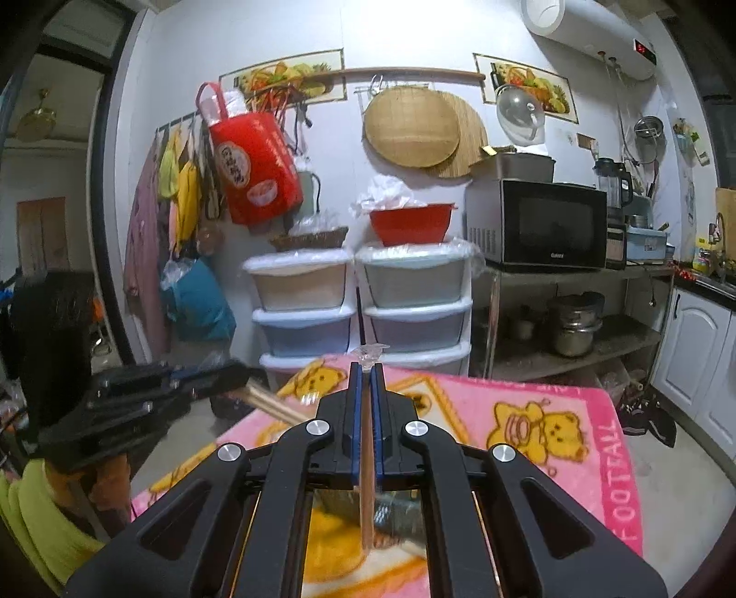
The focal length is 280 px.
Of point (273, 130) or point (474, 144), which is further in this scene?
point (474, 144)

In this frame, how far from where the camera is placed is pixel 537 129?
867 millimetres

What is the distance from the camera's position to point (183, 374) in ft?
0.480

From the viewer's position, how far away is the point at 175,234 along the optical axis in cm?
94.3

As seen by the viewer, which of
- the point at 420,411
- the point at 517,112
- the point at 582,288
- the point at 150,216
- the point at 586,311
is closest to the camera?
the point at 420,411

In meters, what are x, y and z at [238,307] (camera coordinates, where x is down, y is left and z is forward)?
(0.020, 0.564, 1.167)

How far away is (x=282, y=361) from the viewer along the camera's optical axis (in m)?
0.901

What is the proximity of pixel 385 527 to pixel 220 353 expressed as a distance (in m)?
1.116

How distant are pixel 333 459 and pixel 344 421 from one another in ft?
0.052

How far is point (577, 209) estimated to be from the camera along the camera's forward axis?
2.138ft

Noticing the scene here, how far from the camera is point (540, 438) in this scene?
1.343 ft

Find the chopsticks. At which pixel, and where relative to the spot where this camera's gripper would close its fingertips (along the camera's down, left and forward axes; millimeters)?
[272,405], offset (32, 63, 43)

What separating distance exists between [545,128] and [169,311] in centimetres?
182.0

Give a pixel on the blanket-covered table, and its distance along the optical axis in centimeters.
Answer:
(529, 405), 50.6 centimeters

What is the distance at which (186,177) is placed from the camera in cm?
92.3

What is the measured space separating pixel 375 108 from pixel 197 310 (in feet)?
3.460

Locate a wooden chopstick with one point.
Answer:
(367,483)

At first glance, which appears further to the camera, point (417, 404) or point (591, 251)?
point (591, 251)

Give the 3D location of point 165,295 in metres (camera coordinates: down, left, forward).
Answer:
(-0.027, 0.719, 0.836)

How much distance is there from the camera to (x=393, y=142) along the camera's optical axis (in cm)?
95.4
